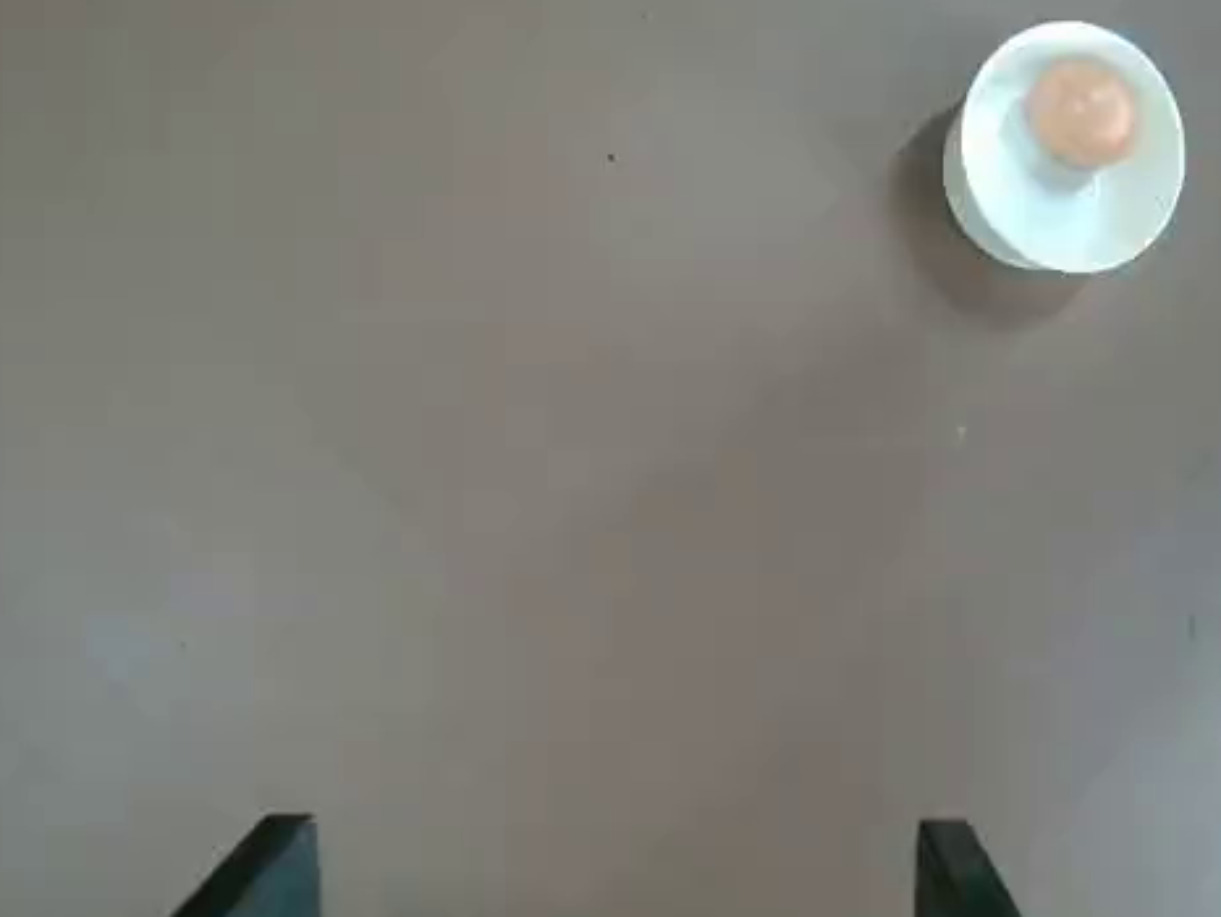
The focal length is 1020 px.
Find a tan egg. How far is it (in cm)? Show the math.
Location: (1083, 111)
Edges: (1025, 113), (1135, 113)
Apparent span = 1135 − 1025 = 110 px
Physical span ≈ 5.1 cm
Distance from the camera = focal length × physical span ÷ apparent span = 1020 × 5.1 ÷ 110 = 47.3 cm
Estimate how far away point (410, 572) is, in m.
0.477
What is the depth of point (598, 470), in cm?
49.2
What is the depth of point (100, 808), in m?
0.456
